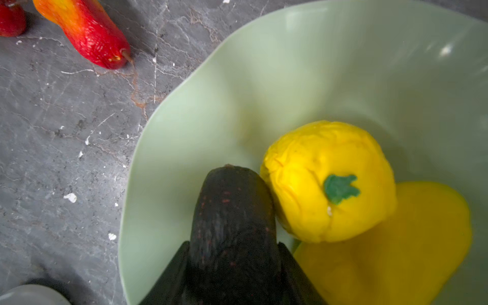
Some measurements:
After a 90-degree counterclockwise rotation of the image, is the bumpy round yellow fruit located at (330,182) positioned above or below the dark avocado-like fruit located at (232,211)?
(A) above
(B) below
(A)
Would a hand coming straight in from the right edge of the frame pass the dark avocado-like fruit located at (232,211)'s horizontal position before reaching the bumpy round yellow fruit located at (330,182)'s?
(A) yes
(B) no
(B)
